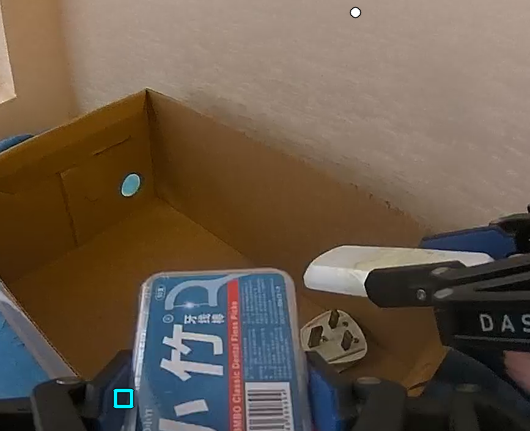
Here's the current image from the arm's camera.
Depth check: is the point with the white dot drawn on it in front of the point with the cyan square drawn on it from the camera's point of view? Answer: no
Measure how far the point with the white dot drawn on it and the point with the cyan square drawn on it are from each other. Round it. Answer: 29 centimeters
